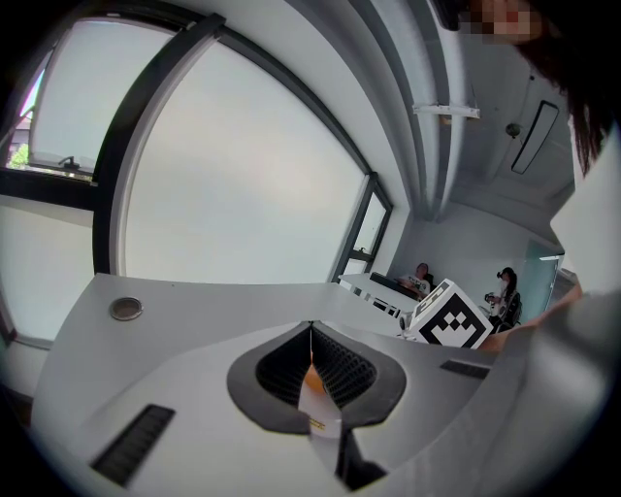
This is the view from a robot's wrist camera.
* **point (231, 310) vs point (428, 164) closest:** Point (231, 310).
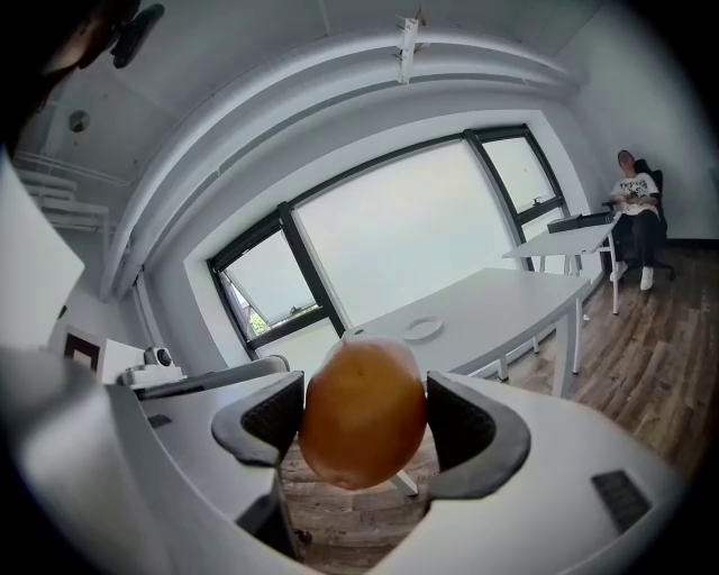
* **the food @ (364, 408) vs point (264, 229) closest:** The food @ (364, 408).
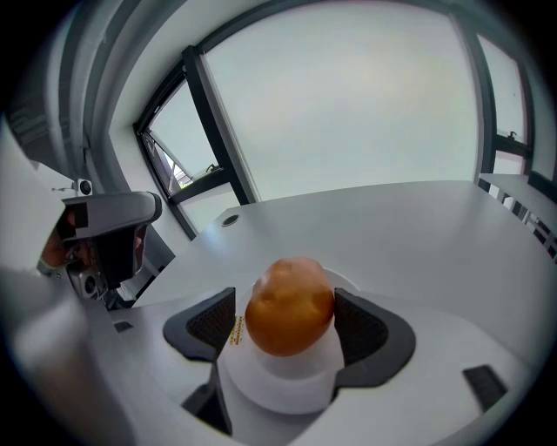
* **point (289, 332) vs the round metal grommet @ (228, 219) closest:** Point (289, 332).
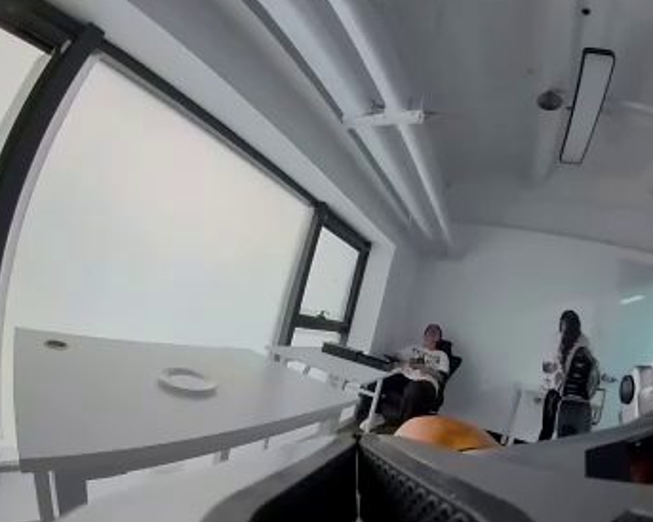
* **point (613, 181) vs the long lamp @ (585, 105) closest:** The long lamp @ (585, 105).
